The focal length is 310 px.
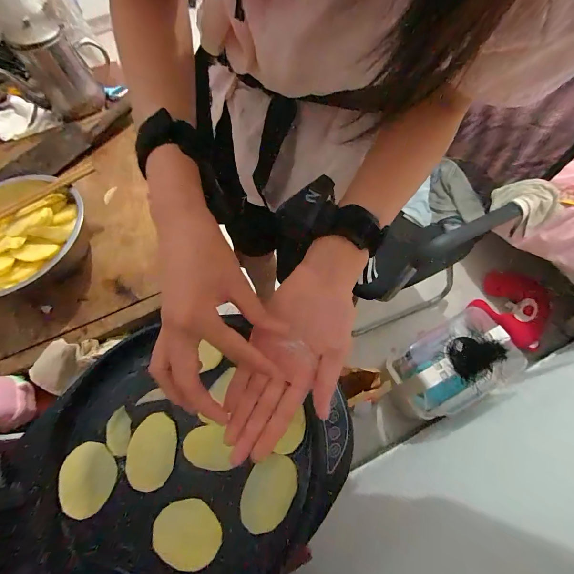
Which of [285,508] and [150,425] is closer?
[285,508]

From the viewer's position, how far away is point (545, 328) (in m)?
1.07

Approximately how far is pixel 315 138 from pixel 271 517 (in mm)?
439

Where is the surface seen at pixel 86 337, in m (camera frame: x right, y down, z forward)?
(-0.292, 0.074, 0.443)

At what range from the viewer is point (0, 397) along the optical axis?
0.39 meters

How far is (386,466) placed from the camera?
38.00 inches

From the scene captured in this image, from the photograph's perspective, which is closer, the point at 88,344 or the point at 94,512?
the point at 94,512

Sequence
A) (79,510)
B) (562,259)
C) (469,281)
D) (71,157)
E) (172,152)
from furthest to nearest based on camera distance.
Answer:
(469,281) > (562,259) > (71,157) > (79,510) > (172,152)

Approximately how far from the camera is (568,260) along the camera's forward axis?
933 millimetres

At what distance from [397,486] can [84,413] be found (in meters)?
0.90

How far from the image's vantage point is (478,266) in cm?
128.1

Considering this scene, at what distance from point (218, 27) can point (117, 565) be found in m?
0.54

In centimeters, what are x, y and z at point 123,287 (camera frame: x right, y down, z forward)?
(-26.0, 0.1, 48.6)

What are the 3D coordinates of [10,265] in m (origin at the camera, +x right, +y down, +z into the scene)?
(-0.412, -0.032, 0.454)

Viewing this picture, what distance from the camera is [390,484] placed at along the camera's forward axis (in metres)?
0.93

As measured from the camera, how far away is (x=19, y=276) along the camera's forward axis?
46.1 centimetres

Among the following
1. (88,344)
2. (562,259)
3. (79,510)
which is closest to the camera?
(79,510)

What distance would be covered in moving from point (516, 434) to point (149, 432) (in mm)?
1083

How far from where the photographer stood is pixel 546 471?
2.620ft

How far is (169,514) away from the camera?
13.57 inches

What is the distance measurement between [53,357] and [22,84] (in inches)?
22.33

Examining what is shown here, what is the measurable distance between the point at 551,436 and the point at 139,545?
1035 millimetres

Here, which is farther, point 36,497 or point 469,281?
point 469,281
